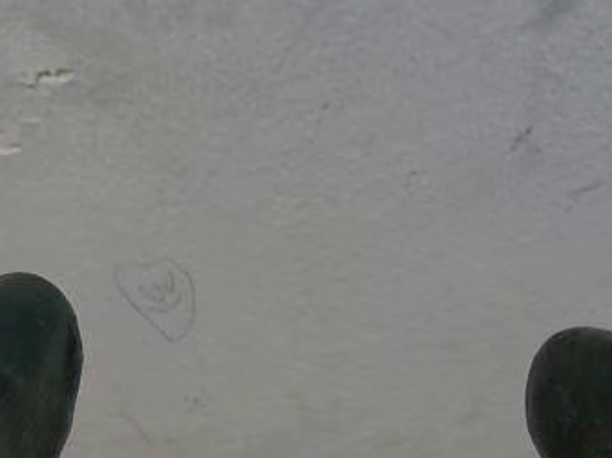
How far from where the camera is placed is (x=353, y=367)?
315mm

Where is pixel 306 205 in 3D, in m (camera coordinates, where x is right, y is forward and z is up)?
(0.000, 0.272, 0.008)

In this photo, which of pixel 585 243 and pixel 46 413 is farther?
pixel 585 243

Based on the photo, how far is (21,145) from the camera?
0.262 m

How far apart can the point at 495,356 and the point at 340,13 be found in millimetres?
155

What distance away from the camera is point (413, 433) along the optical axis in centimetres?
33.5

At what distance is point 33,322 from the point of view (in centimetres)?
8.9

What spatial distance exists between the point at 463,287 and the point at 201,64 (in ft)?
0.422

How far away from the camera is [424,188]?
10.50 inches

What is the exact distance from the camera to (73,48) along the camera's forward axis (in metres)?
0.243

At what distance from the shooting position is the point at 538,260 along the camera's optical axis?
282 mm

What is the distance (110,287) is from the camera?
295 millimetres

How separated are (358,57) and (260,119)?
38mm

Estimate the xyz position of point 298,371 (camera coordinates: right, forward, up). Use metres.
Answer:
(-0.003, 0.317, -0.062)

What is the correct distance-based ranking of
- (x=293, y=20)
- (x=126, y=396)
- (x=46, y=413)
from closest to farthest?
(x=46, y=413) → (x=293, y=20) → (x=126, y=396)

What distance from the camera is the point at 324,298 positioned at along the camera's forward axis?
0.294 metres

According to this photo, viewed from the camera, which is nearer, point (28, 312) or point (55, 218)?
point (28, 312)

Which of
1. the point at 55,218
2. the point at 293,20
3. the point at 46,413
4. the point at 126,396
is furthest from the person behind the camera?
the point at 126,396

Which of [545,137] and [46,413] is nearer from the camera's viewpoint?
[46,413]

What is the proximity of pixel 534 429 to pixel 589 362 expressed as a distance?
0.015 m

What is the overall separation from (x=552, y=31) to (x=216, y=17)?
0.103 m

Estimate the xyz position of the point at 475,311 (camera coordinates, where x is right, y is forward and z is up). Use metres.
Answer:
(0.067, 0.296, -0.033)

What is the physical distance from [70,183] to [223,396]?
0.119 m
